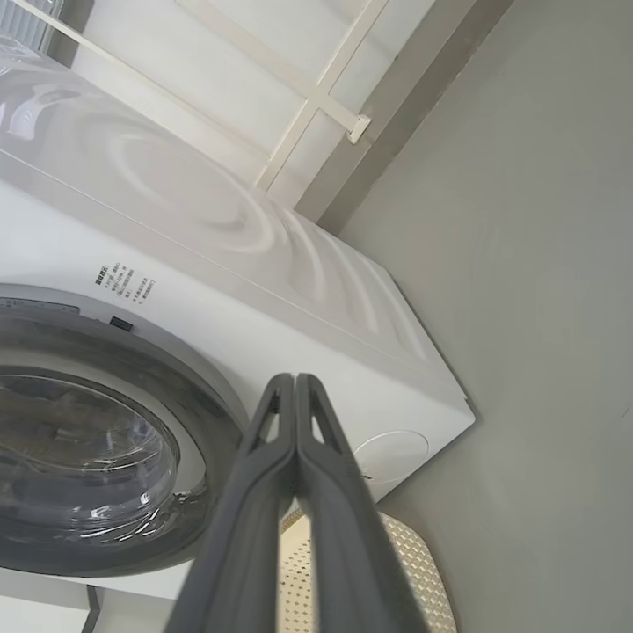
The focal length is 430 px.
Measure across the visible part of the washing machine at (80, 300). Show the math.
Actual size ≈ 63.3 cm
Opposite edges: (29, 571), (118, 101)
Size in pixels = √((118 − 29)² + (571 − 101)²) = 478 px
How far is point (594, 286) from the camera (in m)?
0.482
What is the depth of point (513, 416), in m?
0.505
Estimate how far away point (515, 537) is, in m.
0.446
